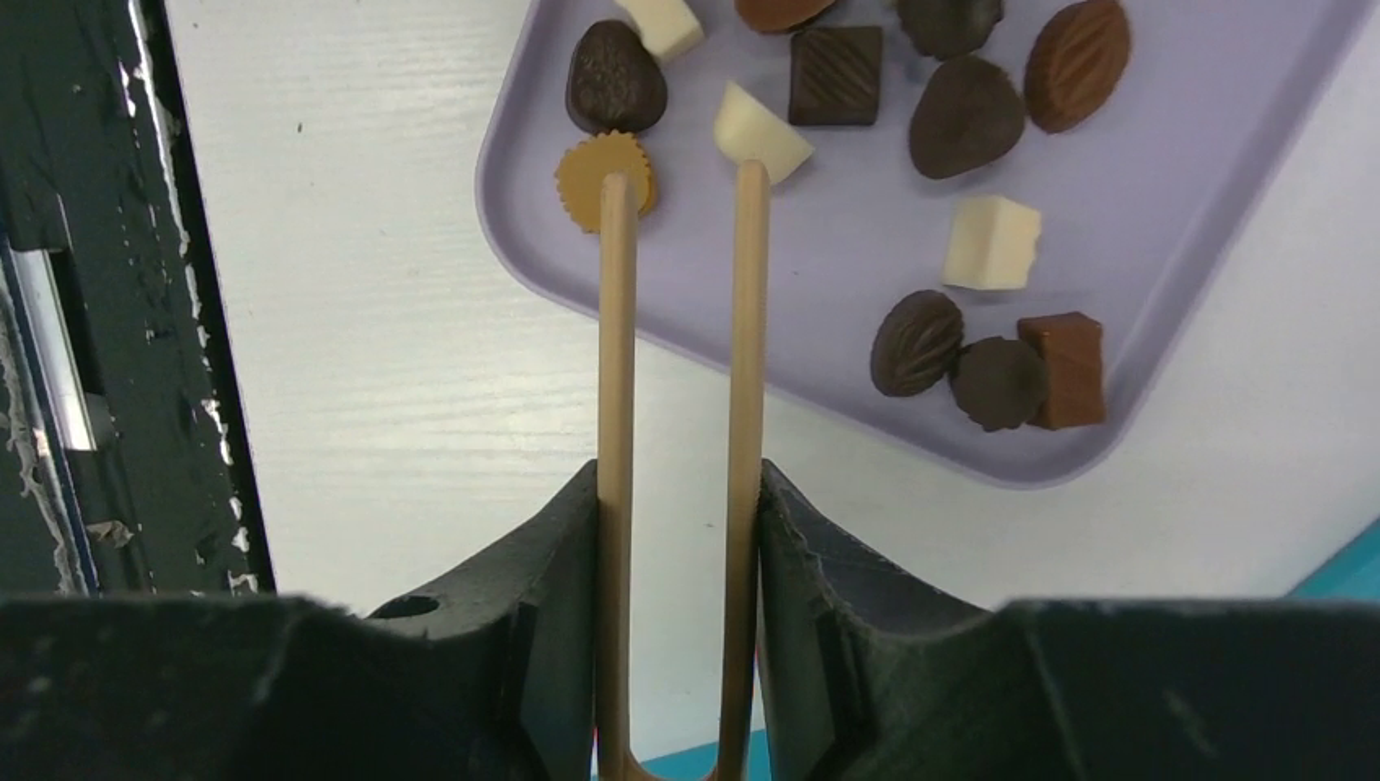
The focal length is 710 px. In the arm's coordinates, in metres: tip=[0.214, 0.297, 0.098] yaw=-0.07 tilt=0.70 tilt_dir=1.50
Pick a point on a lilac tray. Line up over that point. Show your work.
Lilac tray: at (1143, 183)
Where the gripper would land: (683, 393)
Gap right in the image ~ 0.146 m
Gap up in the image ~ 0.067 m
Image right, in the arm's axes = (cos(yaw), sin(yaw)) = (cos(-0.07), sin(-0.07)) = (0.998, -0.070)
Image up, in the arm's axes = (-sin(yaw), cos(yaw)) = (0.070, 0.998)
Move = gap right * image right + gap up * image up = 0.146 * (0.998, -0.070) + 0.067 * (0.070, 0.998) = (0.150, 0.057) m
Target = tip + move = (0.214, 0.297) + (0.150, 0.057) = (0.364, 0.354) m
Distance to move = sqrt(0.150**2 + 0.057**2) = 0.160 m
Lined up before the move (within 0.02 m)? 0.160 >= 0.02, so no
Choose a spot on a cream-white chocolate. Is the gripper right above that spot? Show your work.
Cream-white chocolate: at (754, 137)
Where the gripper would land: (683, 393)
Gap right in the image ~ 0.021 m
Gap up in the image ~ 0.078 m
Image right, in the arm's axes = (cos(yaw), sin(yaw)) = (cos(-0.07), sin(-0.07)) = (0.998, -0.070)
Image up, in the arm's axes = (-sin(yaw), cos(yaw)) = (0.070, 0.998)
Move = gap right * image right + gap up * image up = 0.021 * (0.998, -0.070) + 0.078 * (0.070, 0.998) = (0.026, 0.076) m
Target = tip + move = (0.214, 0.297) + (0.026, 0.076) = (0.240, 0.373) m
Distance to move = sqrt(0.026**2 + 0.076**2) = 0.080 m
Lined up (within 0.02 m)? 0.080 >= 0.02, so no
